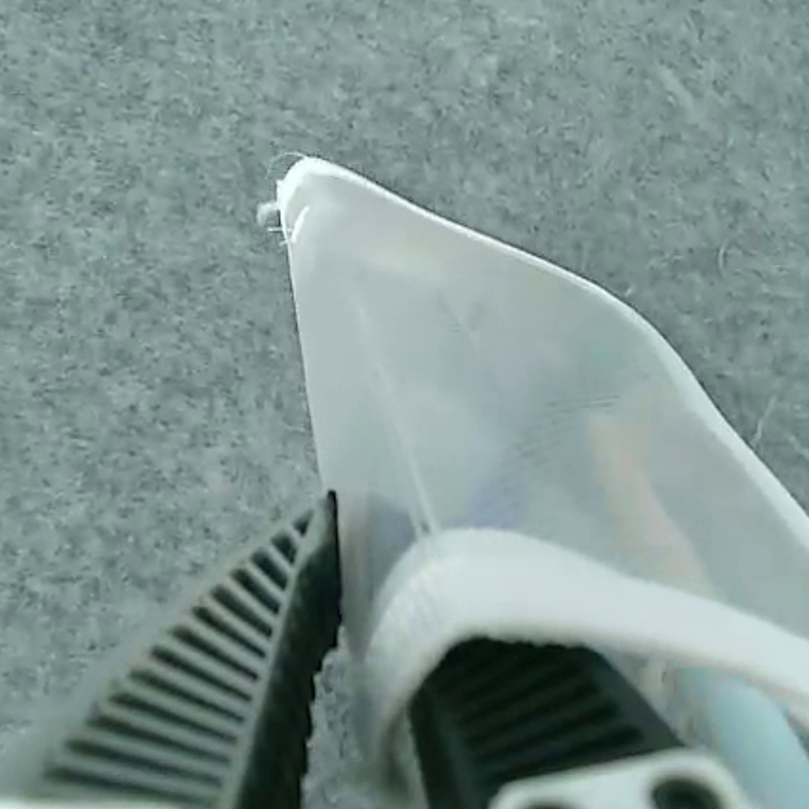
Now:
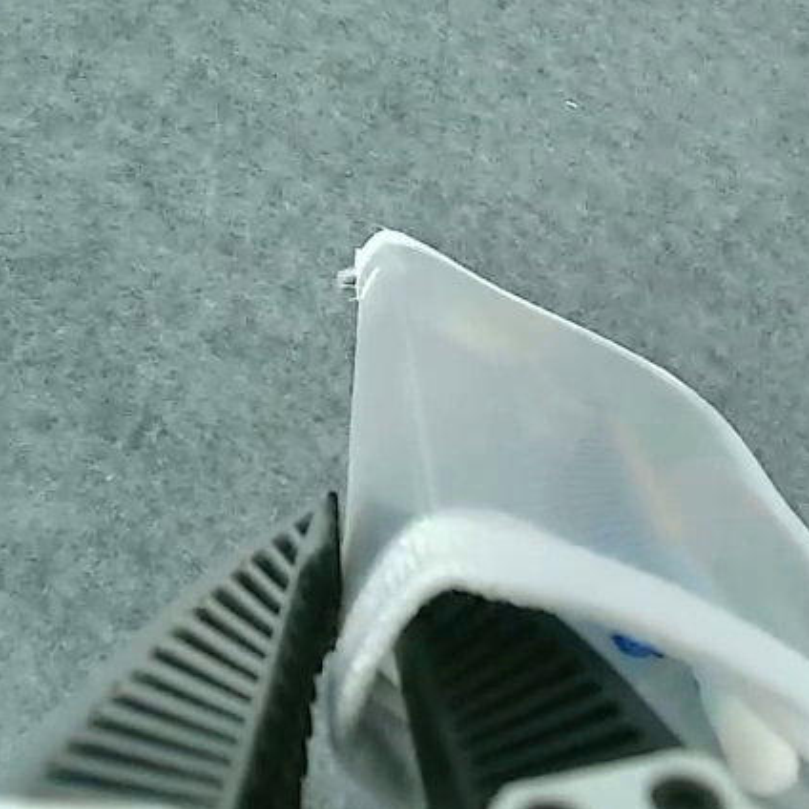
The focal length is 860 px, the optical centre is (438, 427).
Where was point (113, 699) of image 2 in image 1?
on the gripper
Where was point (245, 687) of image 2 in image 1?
on the gripper
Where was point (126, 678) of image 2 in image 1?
on the gripper
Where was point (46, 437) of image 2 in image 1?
out of view
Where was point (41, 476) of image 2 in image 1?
out of view
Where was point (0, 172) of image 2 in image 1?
out of view
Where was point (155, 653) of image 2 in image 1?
on the gripper
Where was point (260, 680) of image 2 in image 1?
on the gripper
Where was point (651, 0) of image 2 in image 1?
out of view
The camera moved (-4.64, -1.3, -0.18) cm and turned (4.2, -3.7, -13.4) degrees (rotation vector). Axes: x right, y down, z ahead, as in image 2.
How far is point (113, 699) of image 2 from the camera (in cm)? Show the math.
Same point in image 1: it moves with the camera, so can't triangulate
Depth: about 8.9 cm
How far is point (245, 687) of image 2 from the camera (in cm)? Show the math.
Same point in image 1: it moves with the camera, so can't triangulate
Depth: about 9.2 cm
